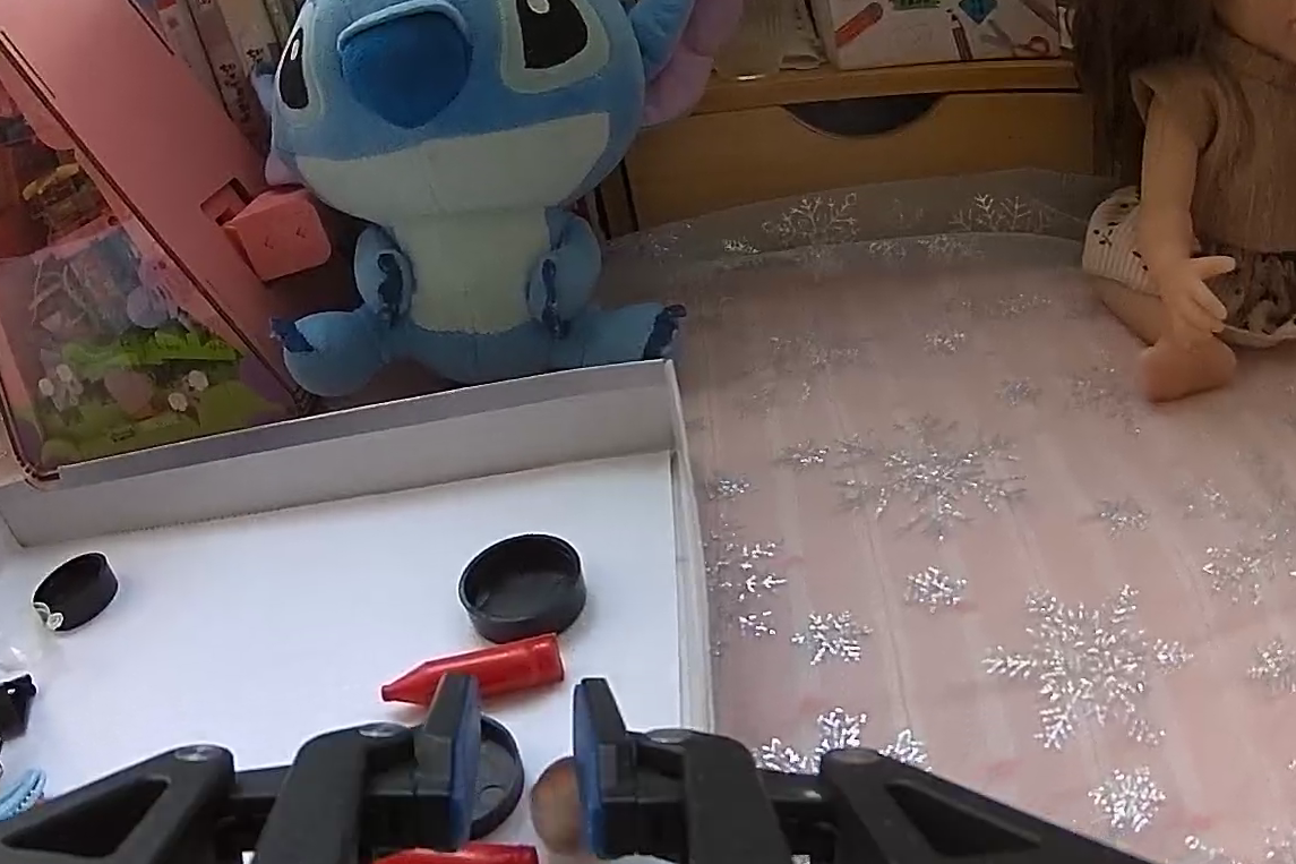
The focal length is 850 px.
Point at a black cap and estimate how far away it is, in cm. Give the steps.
Pixel: (523, 589)
Edges: (461, 598), (583, 576)
Size in the image = √((583 - 461)² + (598 - 576)²) = 124 px
True size ≈ 3.4 cm
Depth = focal length · true size / size in the image = 850 · 3.4 / 124 = 23.3 cm
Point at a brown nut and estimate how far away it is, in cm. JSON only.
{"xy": [561, 839], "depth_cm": 16.3}
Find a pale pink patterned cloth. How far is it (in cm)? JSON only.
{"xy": [1165, 630], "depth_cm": 16.6}
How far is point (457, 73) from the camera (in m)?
0.260
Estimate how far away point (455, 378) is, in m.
0.329
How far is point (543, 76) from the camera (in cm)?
26.7
